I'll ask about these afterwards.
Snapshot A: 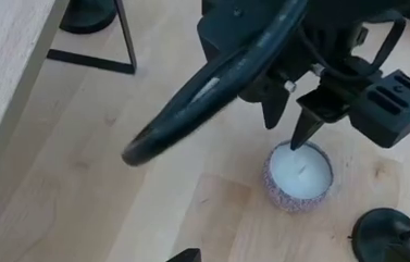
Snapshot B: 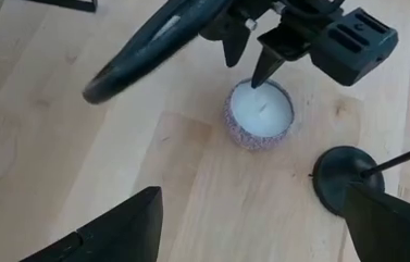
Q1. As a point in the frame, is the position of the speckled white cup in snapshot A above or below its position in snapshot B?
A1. below

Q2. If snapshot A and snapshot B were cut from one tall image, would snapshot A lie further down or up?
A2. up

